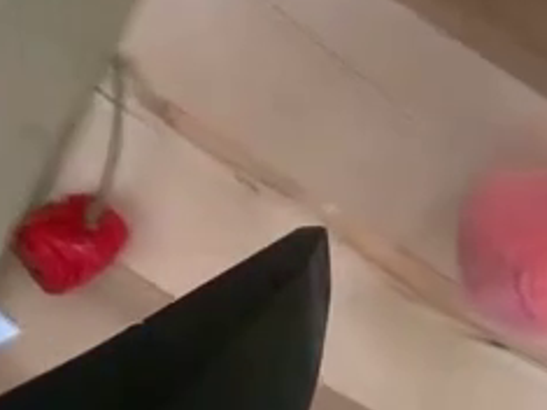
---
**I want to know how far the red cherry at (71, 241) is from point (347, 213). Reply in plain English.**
5.6 centimetres

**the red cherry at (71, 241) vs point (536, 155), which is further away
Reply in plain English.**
The more distant is the red cherry at (71, 241).

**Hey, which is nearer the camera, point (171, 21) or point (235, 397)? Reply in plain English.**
Pretty sure it's point (235, 397).

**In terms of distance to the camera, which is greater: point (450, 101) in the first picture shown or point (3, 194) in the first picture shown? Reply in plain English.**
Point (3, 194) in the first picture shown, by depth.

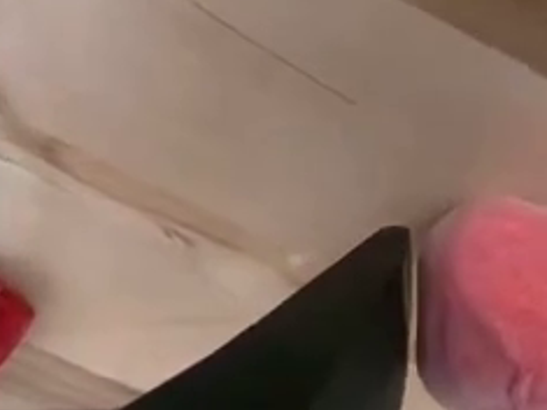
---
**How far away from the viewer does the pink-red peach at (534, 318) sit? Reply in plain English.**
8.8 centimetres or so.

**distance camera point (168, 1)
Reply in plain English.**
The depth is 10.4 centimetres.

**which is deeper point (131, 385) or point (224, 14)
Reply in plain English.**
Point (131, 385) is more distant.

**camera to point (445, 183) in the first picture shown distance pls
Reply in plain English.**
I'd estimate 15.0 centimetres.

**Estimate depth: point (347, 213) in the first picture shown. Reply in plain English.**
Maybe 16.1 centimetres.

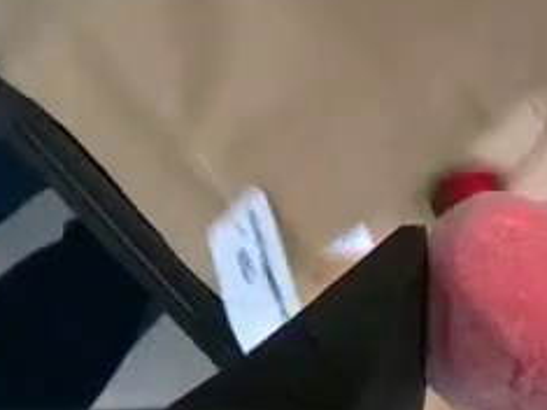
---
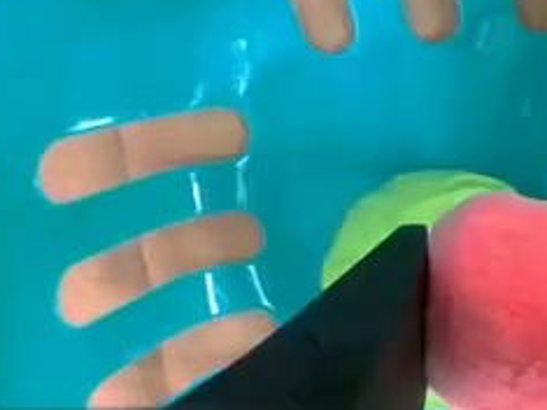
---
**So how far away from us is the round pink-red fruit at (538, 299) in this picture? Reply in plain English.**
8.6 centimetres from the camera.

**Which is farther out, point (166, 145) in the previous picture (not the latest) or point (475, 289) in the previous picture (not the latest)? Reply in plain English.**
Point (166, 145) in the previous picture (not the latest) is deeper.

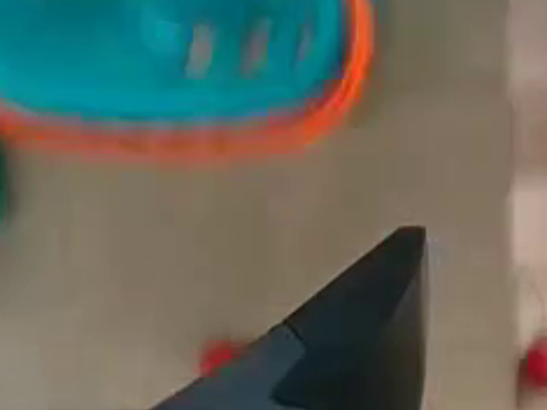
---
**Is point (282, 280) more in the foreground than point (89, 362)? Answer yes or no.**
Yes

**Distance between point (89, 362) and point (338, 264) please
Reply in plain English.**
15.5 centimetres or so.

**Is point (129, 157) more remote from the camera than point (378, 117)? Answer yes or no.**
Yes

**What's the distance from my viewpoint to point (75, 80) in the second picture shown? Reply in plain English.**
I'd say 11.4 centimetres.

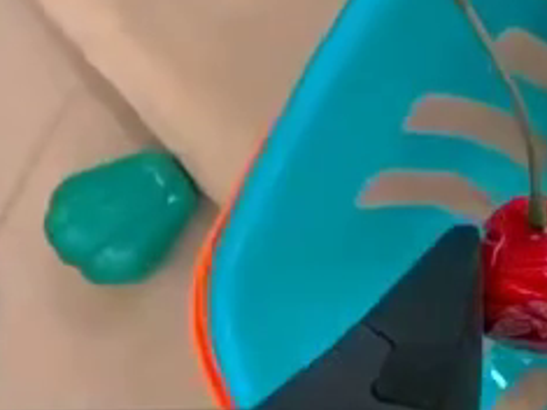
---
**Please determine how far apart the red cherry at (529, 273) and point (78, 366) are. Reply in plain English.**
My estimate is 32.0 centimetres.

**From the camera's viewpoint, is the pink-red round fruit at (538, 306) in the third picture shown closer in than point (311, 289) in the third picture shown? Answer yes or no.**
Yes

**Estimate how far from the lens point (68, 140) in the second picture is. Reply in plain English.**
It's about 12.1 centimetres away.

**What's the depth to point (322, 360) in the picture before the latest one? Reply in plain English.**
Estimated at 7.0 centimetres.

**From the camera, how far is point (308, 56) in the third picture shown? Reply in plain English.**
It's 23.7 centimetres away.

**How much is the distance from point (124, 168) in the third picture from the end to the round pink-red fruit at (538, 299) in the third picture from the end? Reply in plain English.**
Just about 12.6 centimetres.

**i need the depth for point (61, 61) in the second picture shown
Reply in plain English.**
About 11.3 centimetres from the camera.

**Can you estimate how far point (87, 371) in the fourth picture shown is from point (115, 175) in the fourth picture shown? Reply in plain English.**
About 4.3 centimetres apart.

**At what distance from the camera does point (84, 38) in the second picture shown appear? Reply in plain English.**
Its depth is about 11.0 centimetres.

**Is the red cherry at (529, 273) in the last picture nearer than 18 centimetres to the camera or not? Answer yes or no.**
Yes

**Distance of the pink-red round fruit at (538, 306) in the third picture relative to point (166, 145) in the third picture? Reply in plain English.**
I get 19.8 centimetres.

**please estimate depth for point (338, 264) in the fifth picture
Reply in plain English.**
It's about 36.6 centimetres away.

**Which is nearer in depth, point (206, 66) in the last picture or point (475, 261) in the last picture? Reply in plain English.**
Point (475, 261) in the last picture sits closer.

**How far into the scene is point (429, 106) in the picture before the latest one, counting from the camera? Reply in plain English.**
Approximately 32.7 centimetres.

